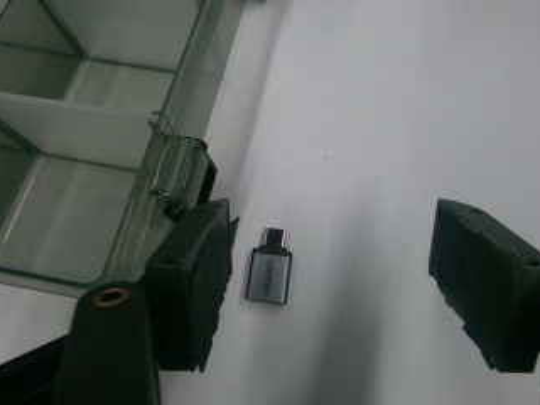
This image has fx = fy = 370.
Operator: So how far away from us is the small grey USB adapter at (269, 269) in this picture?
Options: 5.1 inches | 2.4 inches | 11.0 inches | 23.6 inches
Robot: 5.1 inches
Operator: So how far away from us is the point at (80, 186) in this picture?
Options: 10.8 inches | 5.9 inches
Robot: 5.9 inches
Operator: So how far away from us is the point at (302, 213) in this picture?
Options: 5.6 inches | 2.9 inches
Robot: 5.6 inches
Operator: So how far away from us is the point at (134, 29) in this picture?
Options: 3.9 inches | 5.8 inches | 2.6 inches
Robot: 5.8 inches
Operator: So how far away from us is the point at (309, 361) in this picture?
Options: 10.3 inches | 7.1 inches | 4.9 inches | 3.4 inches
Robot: 4.9 inches
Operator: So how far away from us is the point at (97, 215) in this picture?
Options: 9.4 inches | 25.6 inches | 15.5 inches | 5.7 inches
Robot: 5.7 inches
